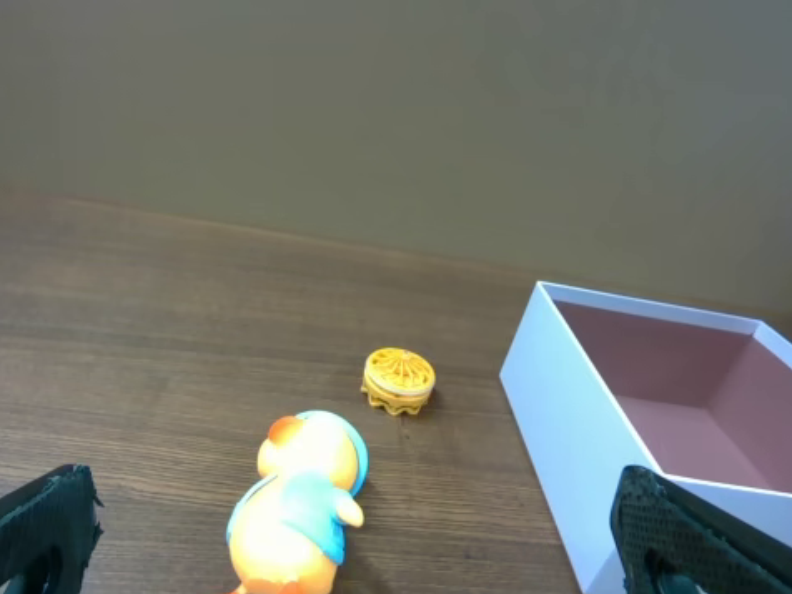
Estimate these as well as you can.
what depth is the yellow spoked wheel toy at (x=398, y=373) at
Depth: 15.1 in.
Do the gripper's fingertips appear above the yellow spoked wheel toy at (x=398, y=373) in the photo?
No.
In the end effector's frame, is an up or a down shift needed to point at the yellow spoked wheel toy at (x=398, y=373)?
In gripper coordinates, the vertical direction toward the yellow spoked wheel toy at (x=398, y=373) is down.
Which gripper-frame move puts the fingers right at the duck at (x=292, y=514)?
Approximately 1.1 in to the left, 4.5 in down and 3.9 in forward.
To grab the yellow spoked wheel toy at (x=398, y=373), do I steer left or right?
Right, as far as I can tell.
